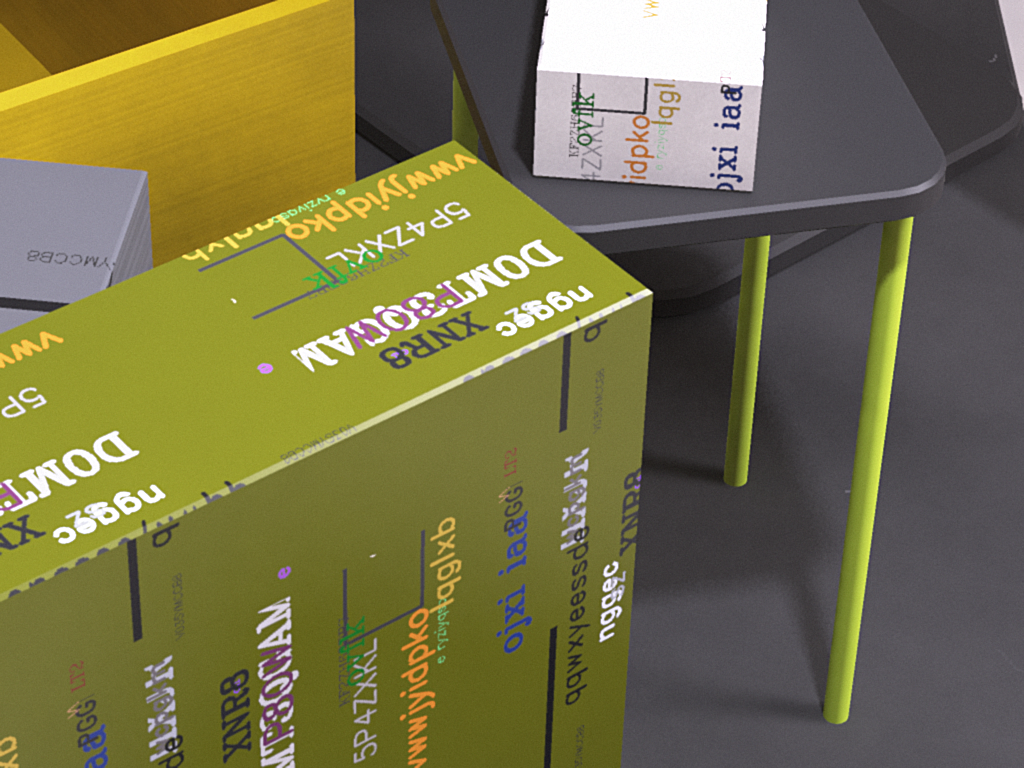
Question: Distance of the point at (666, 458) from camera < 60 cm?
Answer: No

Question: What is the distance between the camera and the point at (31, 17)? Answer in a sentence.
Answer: The camera is separated from the point at (31, 17) by 98.7 cm.

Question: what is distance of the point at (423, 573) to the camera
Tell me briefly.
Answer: The depth of the point at (423, 573) is 58.6 cm.

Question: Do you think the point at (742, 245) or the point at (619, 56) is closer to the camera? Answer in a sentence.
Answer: From the camera's viewpoint, the closer of the point at (742, 245) and the point at (619, 56) is the point at (619, 56).

